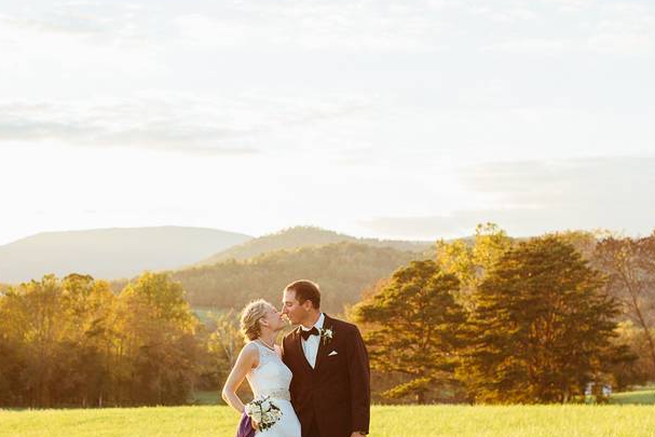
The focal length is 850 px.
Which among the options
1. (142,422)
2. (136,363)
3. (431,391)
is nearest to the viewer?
(142,422)

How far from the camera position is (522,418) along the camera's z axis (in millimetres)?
22600

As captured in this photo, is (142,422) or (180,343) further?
(180,343)

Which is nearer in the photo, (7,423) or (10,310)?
(7,423)

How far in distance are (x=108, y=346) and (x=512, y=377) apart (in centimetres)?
3207

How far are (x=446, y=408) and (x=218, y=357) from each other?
156ft

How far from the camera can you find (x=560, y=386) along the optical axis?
144ft

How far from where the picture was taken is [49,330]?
63065 millimetres

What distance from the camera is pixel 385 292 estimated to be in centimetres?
5168

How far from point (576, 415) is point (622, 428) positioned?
5622mm

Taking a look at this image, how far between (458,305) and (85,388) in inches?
1094

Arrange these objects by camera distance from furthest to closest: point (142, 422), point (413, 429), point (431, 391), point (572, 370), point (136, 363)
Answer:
point (136, 363), point (431, 391), point (572, 370), point (142, 422), point (413, 429)

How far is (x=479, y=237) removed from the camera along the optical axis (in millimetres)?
59291

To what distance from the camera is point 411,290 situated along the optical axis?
51358 mm

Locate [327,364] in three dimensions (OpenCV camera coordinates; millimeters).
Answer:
(-1, 1247, 7236)

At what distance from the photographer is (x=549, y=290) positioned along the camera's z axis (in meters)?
45.6

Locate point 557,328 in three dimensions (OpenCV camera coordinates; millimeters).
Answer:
(12102, 5830, 45306)

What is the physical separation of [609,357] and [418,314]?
1141cm

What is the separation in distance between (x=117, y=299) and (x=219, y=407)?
34.4 metres

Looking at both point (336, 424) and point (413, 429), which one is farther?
point (413, 429)

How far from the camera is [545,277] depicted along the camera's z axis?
1776 inches

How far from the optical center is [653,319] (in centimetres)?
6146

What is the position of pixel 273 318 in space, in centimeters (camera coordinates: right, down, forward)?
(-46, 85, 714)
